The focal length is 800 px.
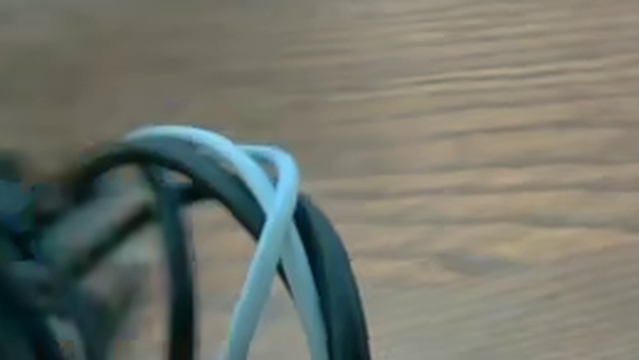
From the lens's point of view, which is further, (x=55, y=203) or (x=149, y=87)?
(x=149, y=87)

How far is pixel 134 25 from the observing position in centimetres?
34.8

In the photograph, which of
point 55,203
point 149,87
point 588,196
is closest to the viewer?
point 55,203

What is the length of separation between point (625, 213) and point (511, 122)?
0.07 m

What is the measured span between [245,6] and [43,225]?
128 mm

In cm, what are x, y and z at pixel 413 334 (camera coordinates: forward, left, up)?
(33.6, -4.0, -6.4)

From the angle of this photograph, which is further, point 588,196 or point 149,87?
point 588,196

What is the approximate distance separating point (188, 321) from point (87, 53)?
121mm

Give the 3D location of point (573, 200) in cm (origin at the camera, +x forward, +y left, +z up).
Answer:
(36.4, -11.7, -1.0)

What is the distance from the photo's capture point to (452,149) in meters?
0.36

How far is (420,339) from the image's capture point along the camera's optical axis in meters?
0.34

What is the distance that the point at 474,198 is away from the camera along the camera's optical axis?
0.36m

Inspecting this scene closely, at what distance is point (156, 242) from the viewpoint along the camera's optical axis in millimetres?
327

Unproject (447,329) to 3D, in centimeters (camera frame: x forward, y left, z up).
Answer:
(33.9, -5.5, -6.3)

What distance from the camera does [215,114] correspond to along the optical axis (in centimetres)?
34.5

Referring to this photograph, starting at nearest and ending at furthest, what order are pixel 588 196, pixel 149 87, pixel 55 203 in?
pixel 55 203
pixel 149 87
pixel 588 196

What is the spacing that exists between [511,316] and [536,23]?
143 mm

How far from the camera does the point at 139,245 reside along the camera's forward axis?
32.5cm

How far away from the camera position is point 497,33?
0.38 meters

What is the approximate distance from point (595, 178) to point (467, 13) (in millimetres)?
99

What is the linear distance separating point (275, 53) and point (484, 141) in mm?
103

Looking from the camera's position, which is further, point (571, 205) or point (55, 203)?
point (571, 205)

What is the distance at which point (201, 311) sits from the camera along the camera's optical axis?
32.3 centimetres
